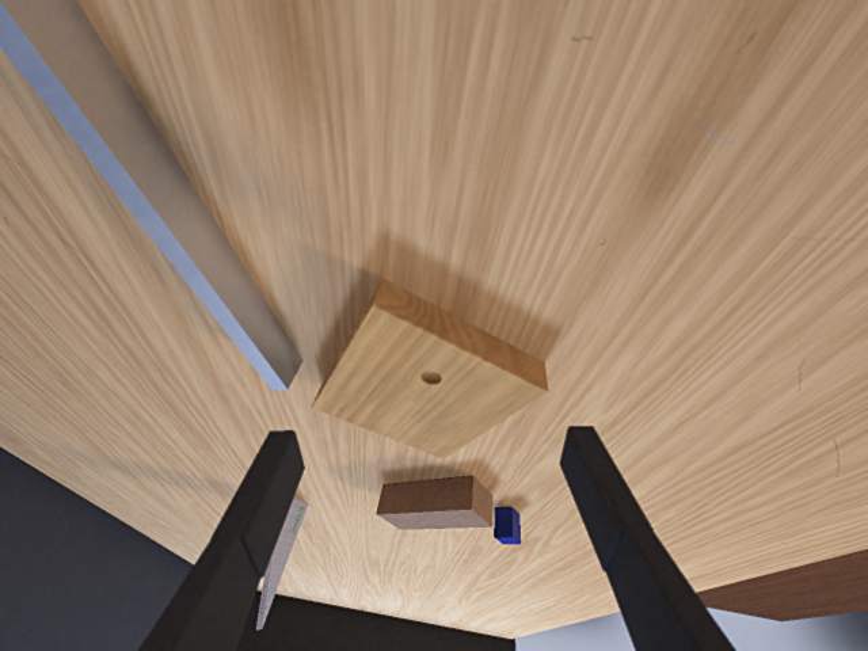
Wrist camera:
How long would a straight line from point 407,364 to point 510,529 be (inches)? Roughly 9.1 inches
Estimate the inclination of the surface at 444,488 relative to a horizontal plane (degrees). Roughly 90 degrees
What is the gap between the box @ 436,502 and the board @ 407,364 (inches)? Roughly 2.6 inches
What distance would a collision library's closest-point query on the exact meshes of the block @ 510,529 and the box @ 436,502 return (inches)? Roughly 1.1 inches
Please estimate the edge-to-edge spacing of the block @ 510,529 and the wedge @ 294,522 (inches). Roughly 8.5 inches
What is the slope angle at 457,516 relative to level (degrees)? Roughly 1 degree
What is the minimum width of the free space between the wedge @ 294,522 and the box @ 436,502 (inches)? Roughly 5.0 inches
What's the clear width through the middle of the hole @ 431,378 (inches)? Roughly 0.4 inches
